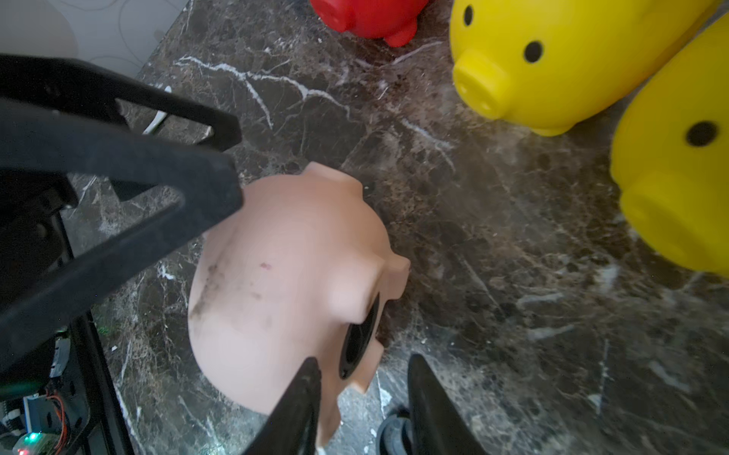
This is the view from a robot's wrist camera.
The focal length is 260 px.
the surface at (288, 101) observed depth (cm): 25.7
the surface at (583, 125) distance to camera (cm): 15.9
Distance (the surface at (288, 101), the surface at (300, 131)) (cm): 4.0
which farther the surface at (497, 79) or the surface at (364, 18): surface at (364, 18)
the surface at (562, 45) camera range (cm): 9.9
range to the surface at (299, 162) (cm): 23.4
